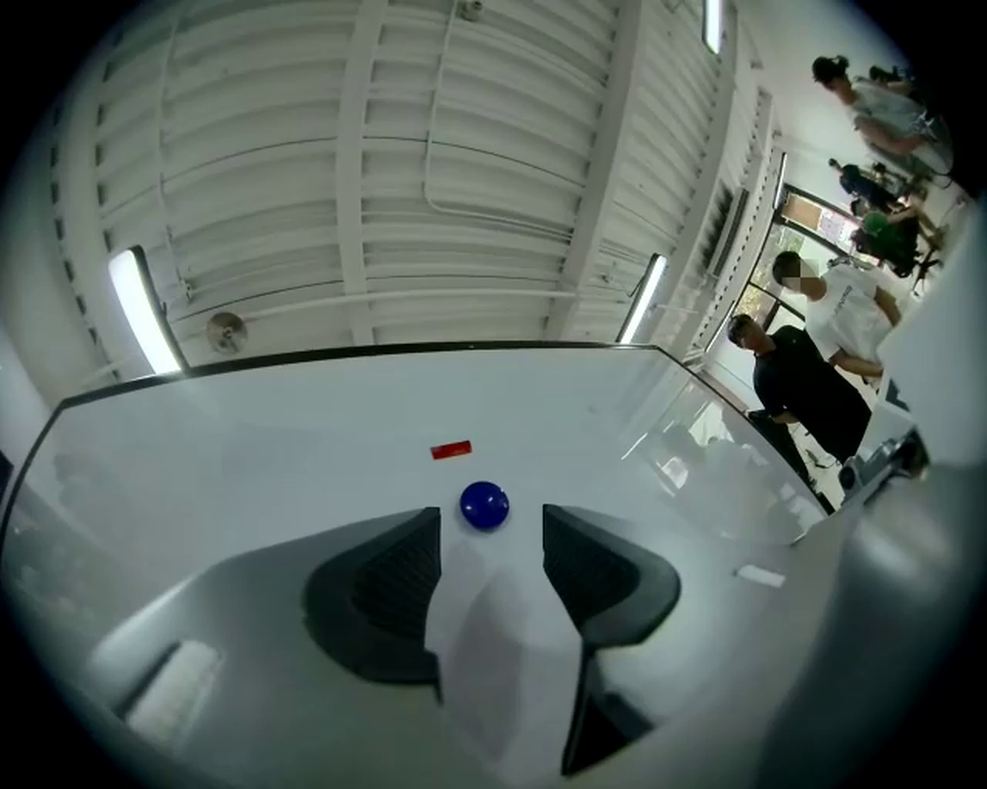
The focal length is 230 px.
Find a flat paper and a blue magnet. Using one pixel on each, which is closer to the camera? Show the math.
Flat paper: pixel (451, 450), depth ≈ 15.2 cm
Blue magnet: pixel (483, 506), depth ≈ 11.8 cm
Compare the depths: 11.8 < 15.2
Answer: blue magnet
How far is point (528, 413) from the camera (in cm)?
20.0
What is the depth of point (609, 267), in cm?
176.7
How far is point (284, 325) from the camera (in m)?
1.023
